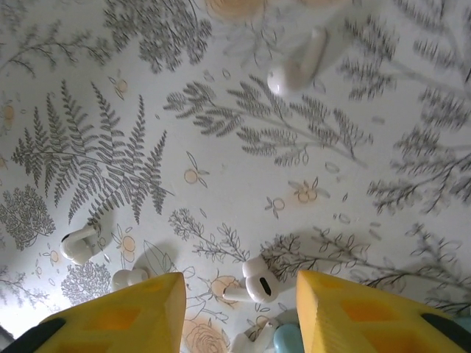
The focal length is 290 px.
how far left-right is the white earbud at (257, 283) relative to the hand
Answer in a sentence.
My estimate is 9 millimeters to the right.

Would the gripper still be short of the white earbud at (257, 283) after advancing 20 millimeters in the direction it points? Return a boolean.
true

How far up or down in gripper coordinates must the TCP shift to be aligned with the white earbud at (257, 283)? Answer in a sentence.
It's 32 millimeters down.

